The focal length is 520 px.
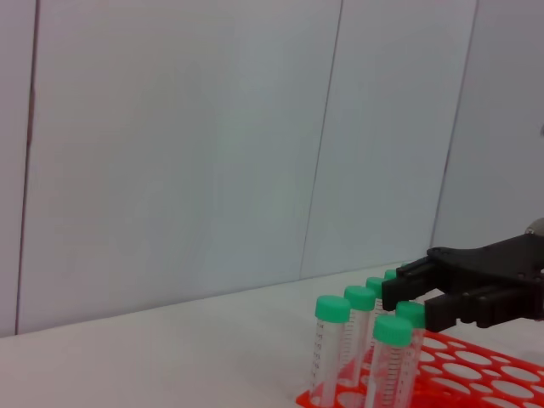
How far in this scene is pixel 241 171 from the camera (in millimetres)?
640

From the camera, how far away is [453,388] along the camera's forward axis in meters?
0.391

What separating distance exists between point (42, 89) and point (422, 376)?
398mm

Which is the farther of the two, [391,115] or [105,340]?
[391,115]

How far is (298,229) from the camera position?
73.9 cm

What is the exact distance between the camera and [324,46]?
69.7 cm

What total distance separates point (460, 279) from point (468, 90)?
28.65 inches

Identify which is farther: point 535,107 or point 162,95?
point 535,107

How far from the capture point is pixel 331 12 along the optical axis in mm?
693

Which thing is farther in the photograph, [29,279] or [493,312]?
[29,279]

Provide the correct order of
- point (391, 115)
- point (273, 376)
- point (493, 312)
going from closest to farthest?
point (493, 312) < point (273, 376) < point (391, 115)

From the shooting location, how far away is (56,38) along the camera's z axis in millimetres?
457

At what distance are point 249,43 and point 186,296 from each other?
0.307m

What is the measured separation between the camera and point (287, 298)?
0.675 meters

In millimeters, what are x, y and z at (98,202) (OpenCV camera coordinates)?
(-166, -3, 515)

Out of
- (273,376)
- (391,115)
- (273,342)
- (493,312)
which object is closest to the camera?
(493,312)

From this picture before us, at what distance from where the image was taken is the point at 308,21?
2.188 feet

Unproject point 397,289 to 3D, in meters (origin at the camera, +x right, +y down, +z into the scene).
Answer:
(0.091, 0.058, 0.361)

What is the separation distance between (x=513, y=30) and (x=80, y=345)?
2.888ft

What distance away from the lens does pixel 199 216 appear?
60.7 centimetres

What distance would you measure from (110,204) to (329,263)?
15.40 inches

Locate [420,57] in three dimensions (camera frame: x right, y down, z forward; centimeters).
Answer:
(25.7, -24.9, 87.0)

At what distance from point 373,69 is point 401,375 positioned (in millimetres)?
567
